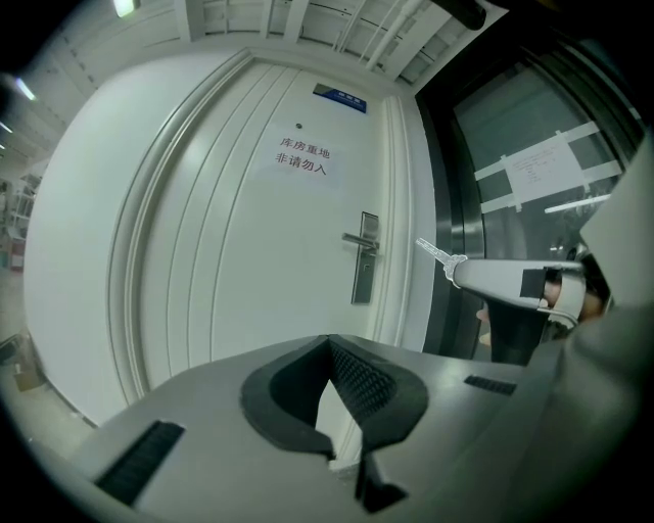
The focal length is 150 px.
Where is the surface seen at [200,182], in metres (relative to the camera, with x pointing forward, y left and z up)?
(0.388, 0.417, 0.258)

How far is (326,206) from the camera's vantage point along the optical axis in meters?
0.513

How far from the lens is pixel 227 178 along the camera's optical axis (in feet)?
1.366

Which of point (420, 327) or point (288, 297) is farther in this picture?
point (420, 327)

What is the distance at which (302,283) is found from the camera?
1.555 feet

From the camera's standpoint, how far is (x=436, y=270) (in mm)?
596

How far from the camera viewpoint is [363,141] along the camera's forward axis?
1.909 feet

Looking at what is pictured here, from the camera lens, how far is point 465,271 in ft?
0.327

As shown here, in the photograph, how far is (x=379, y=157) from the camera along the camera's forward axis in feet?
1.967

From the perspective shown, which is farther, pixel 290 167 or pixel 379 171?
pixel 379 171

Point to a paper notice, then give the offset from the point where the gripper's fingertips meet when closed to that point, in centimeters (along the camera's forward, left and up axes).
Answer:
(301, 157), offset (38.5, 10.3, 42.8)

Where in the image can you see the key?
(432,251)

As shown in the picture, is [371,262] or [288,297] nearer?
[288,297]

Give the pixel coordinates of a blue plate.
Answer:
[338, 99]

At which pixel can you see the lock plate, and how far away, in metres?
(363, 271), 0.527 metres

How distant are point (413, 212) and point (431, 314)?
17.17 inches

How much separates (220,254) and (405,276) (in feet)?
2.035

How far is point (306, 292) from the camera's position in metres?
0.474

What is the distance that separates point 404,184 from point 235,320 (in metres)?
0.789

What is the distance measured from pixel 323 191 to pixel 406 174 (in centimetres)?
38.0

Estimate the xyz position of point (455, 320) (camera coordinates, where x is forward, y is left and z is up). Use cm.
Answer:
(52.8, -54.6, -25.6)
